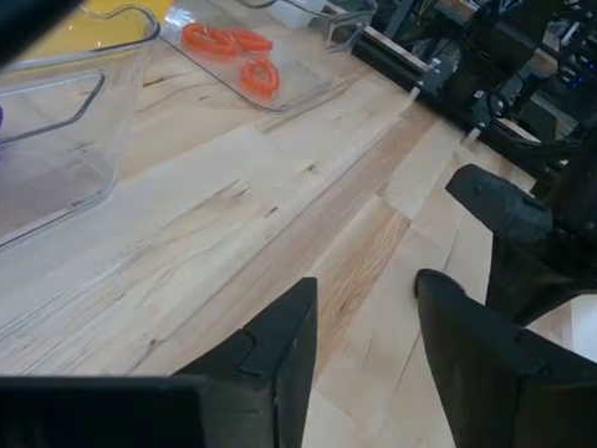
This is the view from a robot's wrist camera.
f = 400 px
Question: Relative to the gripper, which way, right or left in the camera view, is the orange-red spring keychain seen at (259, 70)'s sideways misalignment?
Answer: Left.

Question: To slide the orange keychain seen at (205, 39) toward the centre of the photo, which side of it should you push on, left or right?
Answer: Left.

